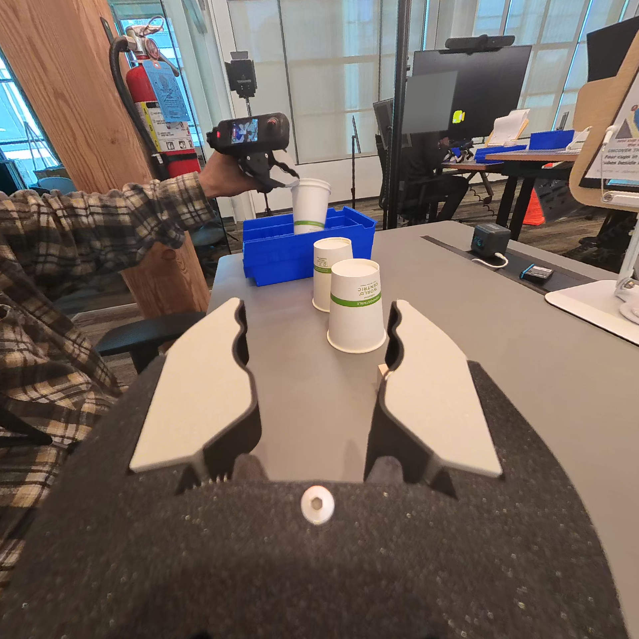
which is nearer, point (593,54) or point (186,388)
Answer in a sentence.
That's point (186,388).
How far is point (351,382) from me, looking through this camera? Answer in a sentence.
Point (351,382) sits about 331 millimetres away.
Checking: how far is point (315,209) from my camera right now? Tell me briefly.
Close to 567 millimetres.
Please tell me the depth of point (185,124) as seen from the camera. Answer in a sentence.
That's 676 millimetres.
